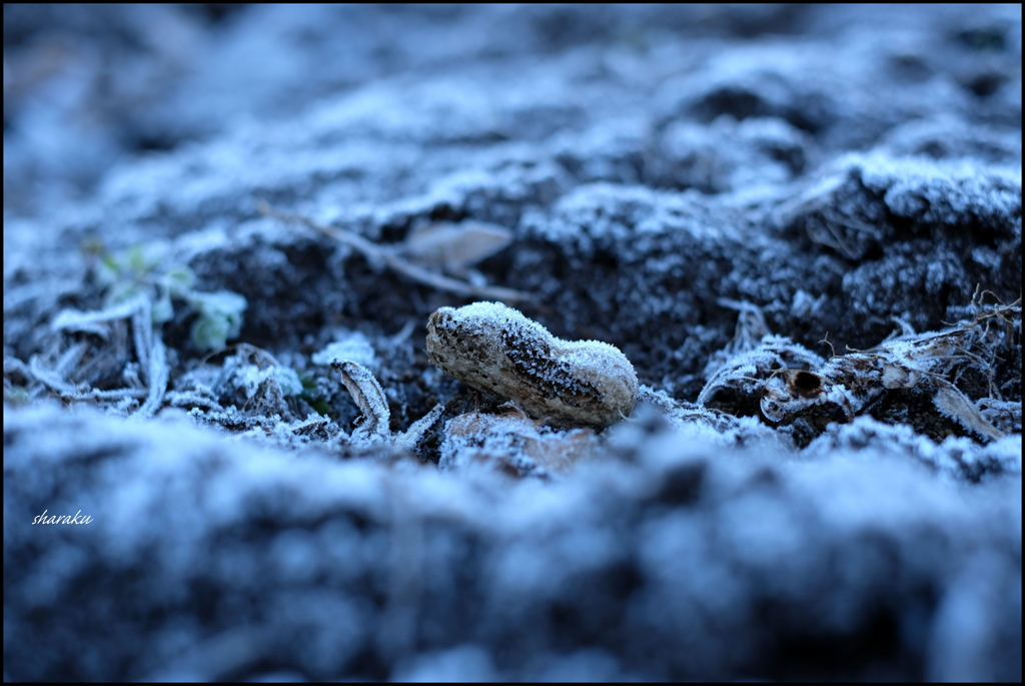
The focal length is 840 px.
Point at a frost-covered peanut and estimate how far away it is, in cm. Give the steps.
Location: (532, 365)
Opposite edges: (427, 325), (633, 403)
Apparent span = √((633 - 427)² + (403 - 325)²) = 220 px
Physical span ≈ 3.4 cm
Depth = focal length · physical span / apparent span = 840 · 3.4 / 220 = 13.0 cm
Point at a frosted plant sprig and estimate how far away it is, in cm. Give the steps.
Location: (168, 290)
Opposite edges: (101, 262), (241, 328)
Apparent span = √((241 - 101)² + (328 - 262)²) = 155 px
Physical span ≈ 3.2 cm
Depth = focal length · physical span / apparent span = 840 · 3.2 / 155 = 17.3 cm
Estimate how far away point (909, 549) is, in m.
0.087
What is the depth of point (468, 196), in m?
0.192
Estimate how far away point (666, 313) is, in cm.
16.3
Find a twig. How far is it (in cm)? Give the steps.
Location: (397, 261)
Opposite edges: (256, 206), (533, 298)
Apparent span = √((533 - 256)² + (298 - 206)²) = 292 px
Physical span ≈ 6.1 cm
Depth = focal length · physical span / apparent span = 840 · 6.1 / 292 = 17.5 cm
